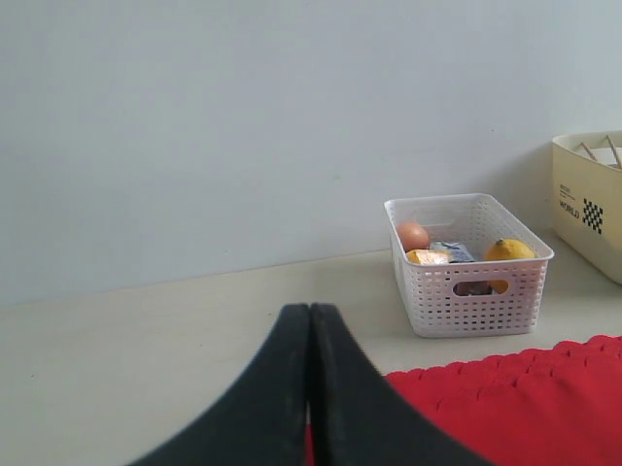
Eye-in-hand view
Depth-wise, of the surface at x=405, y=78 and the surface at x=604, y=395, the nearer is the surface at x=604, y=395.
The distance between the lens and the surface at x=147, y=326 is 53.4 cm.
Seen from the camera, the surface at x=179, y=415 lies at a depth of 39.7 cm.
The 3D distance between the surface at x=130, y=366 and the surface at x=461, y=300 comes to 32.0 cm.
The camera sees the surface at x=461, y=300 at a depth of 43.7 cm.
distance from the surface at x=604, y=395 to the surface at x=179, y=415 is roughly 32.6 cm
